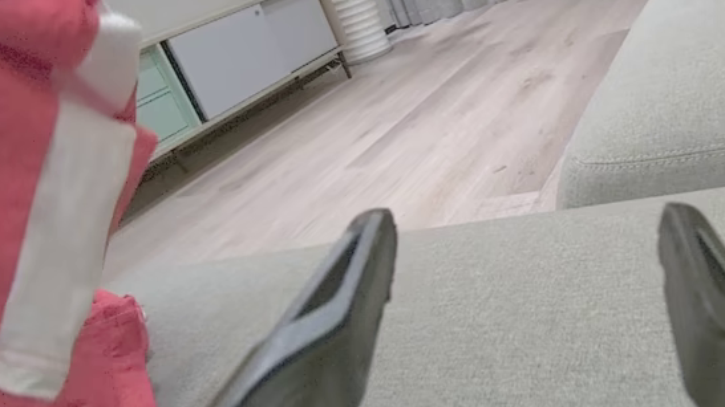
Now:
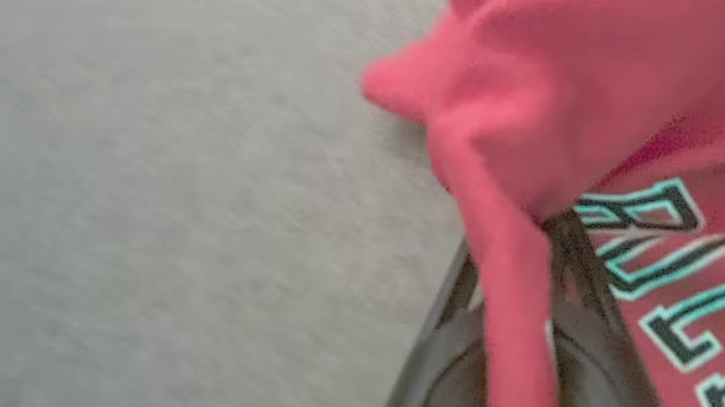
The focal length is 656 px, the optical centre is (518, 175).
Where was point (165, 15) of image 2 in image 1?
out of view
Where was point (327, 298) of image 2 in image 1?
out of view
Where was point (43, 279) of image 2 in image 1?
out of view
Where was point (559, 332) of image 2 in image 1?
out of view
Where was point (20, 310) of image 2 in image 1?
out of view
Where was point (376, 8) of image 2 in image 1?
[520, 403]
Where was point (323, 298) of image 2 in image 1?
out of view
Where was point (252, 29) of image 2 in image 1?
out of view
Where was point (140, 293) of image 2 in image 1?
out of view
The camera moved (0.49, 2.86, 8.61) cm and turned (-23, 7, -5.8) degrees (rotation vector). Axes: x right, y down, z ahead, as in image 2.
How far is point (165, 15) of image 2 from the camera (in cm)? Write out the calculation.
Same point in image 1: out of view, so can't triangulate
Depth ≈ 21.1 cm
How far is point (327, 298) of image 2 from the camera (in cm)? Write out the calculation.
Same point in image 1: out of view, so can't triangulate
Depth ≈ 12.6 cm
